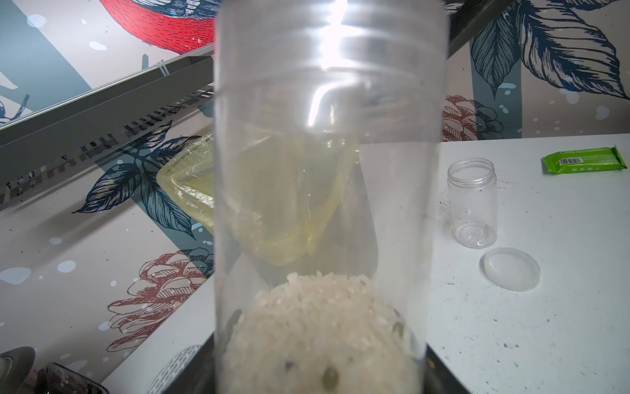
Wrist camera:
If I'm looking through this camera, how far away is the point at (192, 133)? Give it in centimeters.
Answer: 55.3
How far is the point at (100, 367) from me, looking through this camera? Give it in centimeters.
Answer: 47.0
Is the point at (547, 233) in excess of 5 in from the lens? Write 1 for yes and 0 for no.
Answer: 1
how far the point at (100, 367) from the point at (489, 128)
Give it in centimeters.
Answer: 103.1
